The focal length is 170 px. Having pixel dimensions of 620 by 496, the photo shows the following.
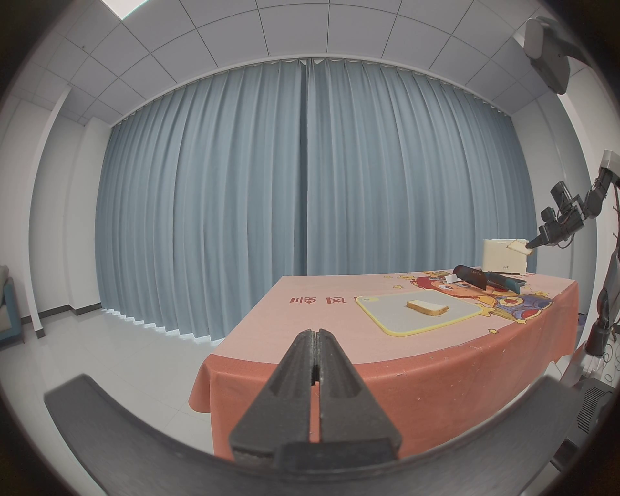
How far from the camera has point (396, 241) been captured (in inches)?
48.26

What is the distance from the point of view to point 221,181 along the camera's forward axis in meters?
1.242

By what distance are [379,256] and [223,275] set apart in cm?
124.8

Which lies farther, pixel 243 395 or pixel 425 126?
pixel 425 126

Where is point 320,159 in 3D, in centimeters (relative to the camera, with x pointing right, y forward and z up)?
(8.2, 120.8, 67.8)

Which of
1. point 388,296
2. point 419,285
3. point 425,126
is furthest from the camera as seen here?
point 425,126

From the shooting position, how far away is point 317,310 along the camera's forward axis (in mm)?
357

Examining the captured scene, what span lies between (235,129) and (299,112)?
569mm

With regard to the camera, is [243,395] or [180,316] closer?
[243,395]

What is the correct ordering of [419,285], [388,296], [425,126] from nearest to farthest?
[388,296] → [419,285] → [425,126]

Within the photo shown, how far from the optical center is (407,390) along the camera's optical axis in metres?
0.143

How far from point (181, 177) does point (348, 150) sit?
1.493 m

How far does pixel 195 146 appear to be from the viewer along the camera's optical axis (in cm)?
122.8

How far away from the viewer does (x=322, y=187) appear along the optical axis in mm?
1234

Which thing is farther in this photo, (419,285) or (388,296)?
(419,285)

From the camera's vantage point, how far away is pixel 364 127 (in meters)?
1.199

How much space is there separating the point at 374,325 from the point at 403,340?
2.52 inches

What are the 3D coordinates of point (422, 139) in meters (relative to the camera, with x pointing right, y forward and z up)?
(1.002, 1.165, 0.959)

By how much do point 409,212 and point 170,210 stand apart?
2.068 meters

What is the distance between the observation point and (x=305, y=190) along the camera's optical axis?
120.9 centimetres

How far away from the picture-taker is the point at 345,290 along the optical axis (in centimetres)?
50.4

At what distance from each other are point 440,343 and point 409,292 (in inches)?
10.17

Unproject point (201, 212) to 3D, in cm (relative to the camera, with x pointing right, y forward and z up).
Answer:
(-92.3, 125.9, 29.2)
